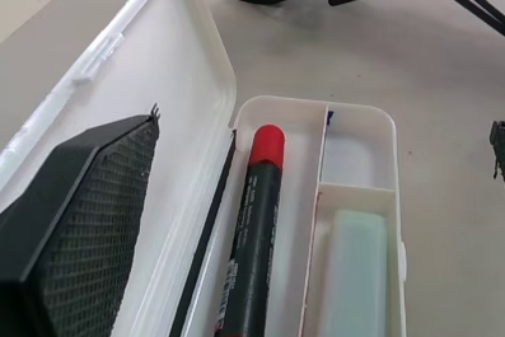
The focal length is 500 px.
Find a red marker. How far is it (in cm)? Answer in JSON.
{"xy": [244, 300], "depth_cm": 19.1}
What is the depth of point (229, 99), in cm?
28.9
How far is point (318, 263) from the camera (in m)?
0.217
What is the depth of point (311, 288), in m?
0.209
